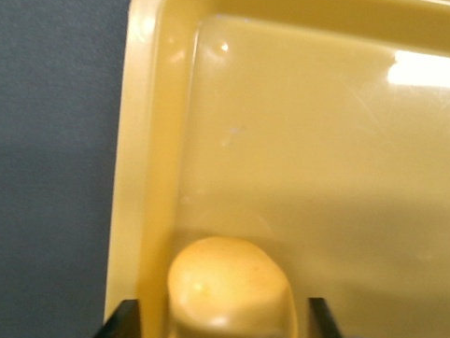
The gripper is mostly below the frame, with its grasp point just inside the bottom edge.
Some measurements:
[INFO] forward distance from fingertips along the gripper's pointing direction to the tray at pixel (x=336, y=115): 3.1 centimeters
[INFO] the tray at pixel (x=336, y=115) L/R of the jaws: right
